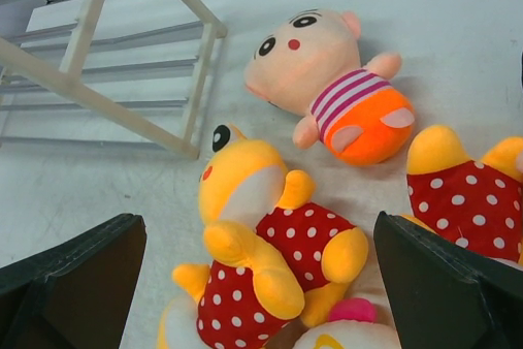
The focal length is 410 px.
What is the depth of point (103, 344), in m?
0.117
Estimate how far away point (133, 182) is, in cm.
54.1
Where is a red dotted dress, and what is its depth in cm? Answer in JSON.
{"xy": [469, 202], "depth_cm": 28.8}
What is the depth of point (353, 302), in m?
0.334
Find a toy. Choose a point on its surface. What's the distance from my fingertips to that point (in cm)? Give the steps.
Where the fingertips would meet: pixel (252, 217), depth ≈ 14.9 cm
Toy: pixel (304, 69), depth ≈ 36.6 cm
Ahead = object depth - fingertip depth = 36.6 - 14.9 = 21.7 cm
Right of the fingertips ≈ 4.3 cm
Down from the fingertips ≈ -10.5 cm
Distance = √(ahead² + right² + down²) = √(21.7² + 4.3² + (-10.5)²) = 24.5 cm
